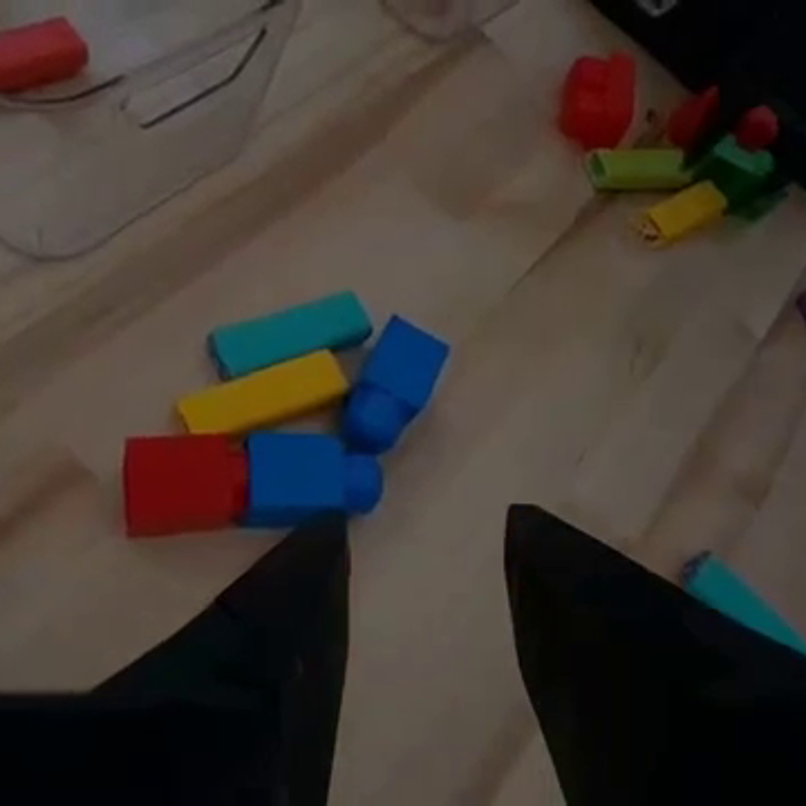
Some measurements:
If a laser pointer held at the chunky green block seen at (x=327, y=323) put its dot on the red block seen at (x=184, y=471), in which direction across the image was it shining, left or right?
Answer: Left
In a mirrored copy of this image, which would be further right, the red block seen at (x=184, y=471) or the chunky green block seen at (x=327, y=323)?
Answer: The red block
If you cropped rows off the top of the photo one at a time, which of the chunky green block seen at (x=327, y=323) or the red block seen at (x=184, y=471) would disappear first?
Answer: The chunky green block
A scanner reads this picture one horizontal line at a time, beginning with the top line. Which of the chunky green block seen at (x=327, y=323) or the red block seen at (x=184, y=471) does it reach first?
Answer: The chunky green block
